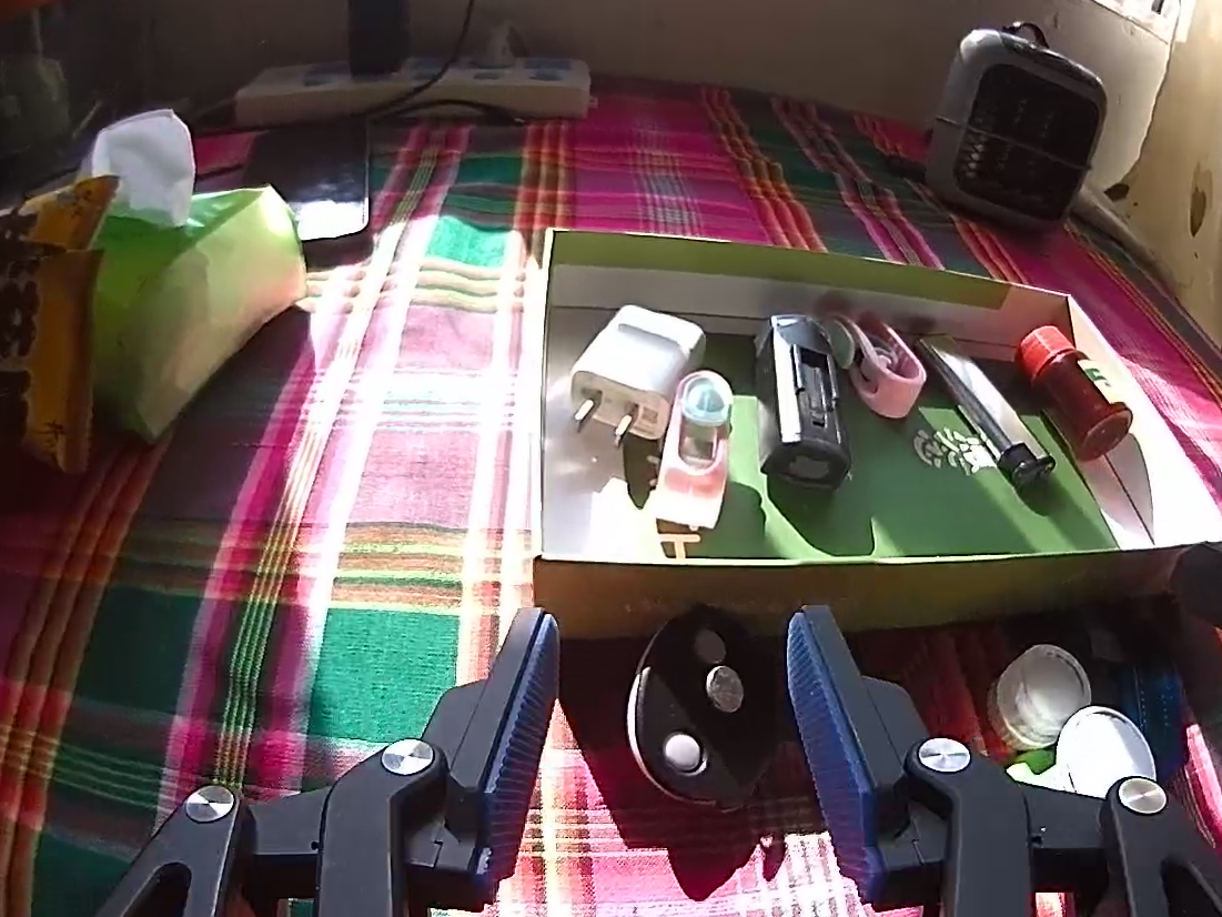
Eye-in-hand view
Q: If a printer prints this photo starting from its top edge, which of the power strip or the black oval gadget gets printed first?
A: the power strip
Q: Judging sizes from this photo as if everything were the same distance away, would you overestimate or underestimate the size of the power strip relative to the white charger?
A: underestimate
